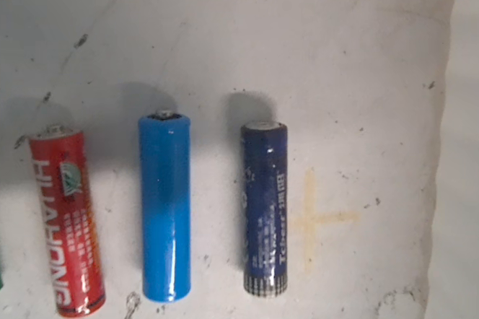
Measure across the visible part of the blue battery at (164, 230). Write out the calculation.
Real size ≈ 5.0 cm
Opposite edges: (164, 110), (165, 302)
Apparent size = √((165 − 164)² + (302 − 110)²) = 192 px
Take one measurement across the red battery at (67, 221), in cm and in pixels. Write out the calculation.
Real size ≈ 4.9 cm
Opposite edges: (54, 126), (81, 316)
Apparent size = √((81 − 54)² + (316 − 126)²) = 192 px
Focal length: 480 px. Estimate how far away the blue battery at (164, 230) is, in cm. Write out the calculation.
Depth = focal length × real size / apparent size = 480 × 5.0 / 192 = 12.5 cm
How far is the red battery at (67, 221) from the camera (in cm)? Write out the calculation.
Depth = focal length × real size / apparent size = 480 × 4.9 / 192 = 12.2 cm
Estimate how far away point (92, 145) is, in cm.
13.7
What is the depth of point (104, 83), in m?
0.13
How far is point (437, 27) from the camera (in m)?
0.15
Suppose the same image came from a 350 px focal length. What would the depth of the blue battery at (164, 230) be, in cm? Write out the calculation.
Depth = focal length × real size / apparent size = 350 × 5.0 / 192 = 9.1 cm
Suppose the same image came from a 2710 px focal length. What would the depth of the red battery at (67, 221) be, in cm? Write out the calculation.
Depth = focal length × real size / apparent size = 2710 × 4.9 / 192 = 69.2 cm
